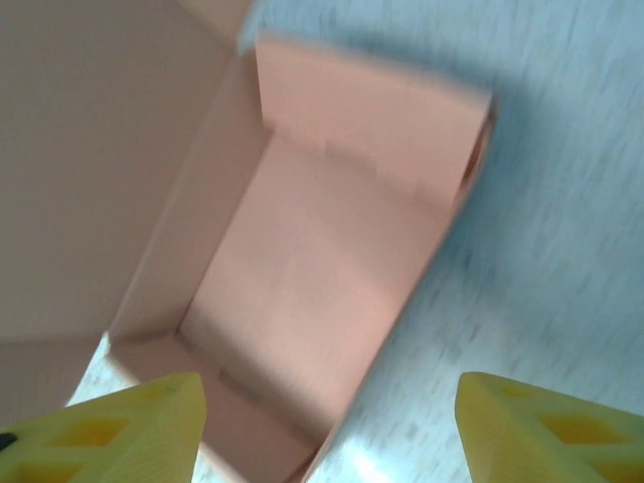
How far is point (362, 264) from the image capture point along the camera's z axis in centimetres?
17.6

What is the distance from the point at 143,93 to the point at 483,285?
0.473 feet

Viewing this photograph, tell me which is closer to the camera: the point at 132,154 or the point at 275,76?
the point at 132,154

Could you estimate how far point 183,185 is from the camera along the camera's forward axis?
0.547 feet

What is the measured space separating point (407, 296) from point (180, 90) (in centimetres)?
12.0

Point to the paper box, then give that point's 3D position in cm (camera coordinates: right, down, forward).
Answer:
[322, 252], at (0.0, 0.3, 18.4)

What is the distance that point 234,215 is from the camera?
20.5 centimetres

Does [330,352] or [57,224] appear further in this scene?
[330,352]

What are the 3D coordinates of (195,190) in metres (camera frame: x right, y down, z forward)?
(-0.056, -0.024, 0.174)

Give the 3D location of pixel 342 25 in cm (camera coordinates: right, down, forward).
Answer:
(0.9, -10.9, 19.4)

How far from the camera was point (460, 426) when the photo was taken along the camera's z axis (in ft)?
0.30

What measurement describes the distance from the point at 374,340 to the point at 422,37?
13.7 centimetres

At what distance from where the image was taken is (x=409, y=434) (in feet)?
0.53

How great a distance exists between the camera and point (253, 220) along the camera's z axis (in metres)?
0.20

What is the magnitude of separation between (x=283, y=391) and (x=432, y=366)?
70 mm

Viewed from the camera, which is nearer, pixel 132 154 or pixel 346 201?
pixel 132 154

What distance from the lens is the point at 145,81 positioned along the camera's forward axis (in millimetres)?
131

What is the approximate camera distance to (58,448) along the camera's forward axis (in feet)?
0.20
